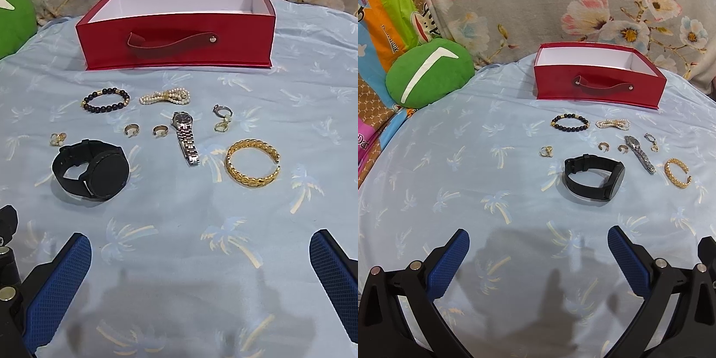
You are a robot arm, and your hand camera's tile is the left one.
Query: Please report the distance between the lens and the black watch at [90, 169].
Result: That's 22.9cm.
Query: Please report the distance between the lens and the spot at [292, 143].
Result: That's 28.8cm.
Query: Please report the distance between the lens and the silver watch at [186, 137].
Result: That's 29.5cm.
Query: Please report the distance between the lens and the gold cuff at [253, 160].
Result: That's 27.4cm.
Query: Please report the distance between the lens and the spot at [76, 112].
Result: That's 35.5cm.
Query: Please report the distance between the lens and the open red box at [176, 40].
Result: That's 38.3cm.
